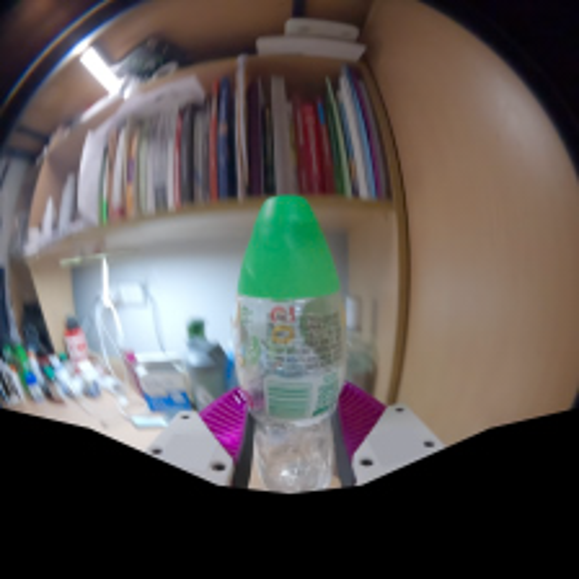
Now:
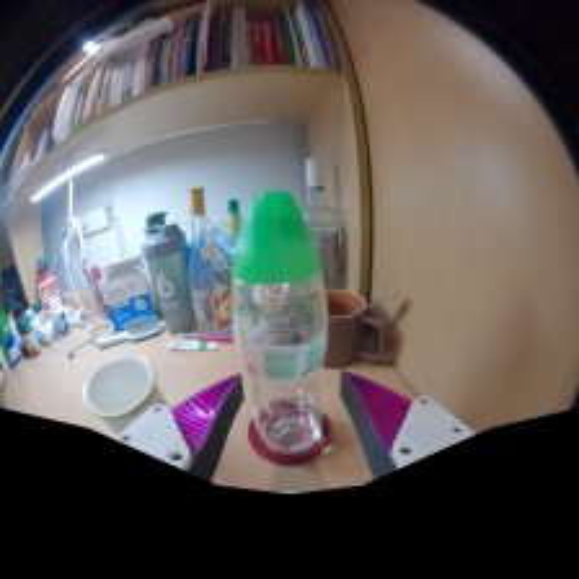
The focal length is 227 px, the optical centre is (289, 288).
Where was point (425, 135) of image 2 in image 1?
[464, 317]
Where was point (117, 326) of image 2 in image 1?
[152, 409]
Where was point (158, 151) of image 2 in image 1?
[197, 239]
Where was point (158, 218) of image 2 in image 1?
[199, 327]
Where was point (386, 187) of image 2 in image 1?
[419, 346]
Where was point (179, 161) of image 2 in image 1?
[219, 255]
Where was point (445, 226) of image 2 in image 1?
[458, 403]
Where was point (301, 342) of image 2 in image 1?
moved
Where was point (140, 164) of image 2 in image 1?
[179, 249]
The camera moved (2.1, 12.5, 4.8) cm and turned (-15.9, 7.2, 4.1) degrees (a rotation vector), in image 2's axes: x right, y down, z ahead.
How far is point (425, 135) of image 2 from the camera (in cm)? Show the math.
Match in image 1: (464, 317)
Lens distortion: too large to triangulate
Depth by eye: about 16.3 cm
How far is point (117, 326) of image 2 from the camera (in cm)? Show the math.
Match in image 1: (152, 409)
Lens distortion: too large to triangulate
Depth by eye: about 41.5 cm
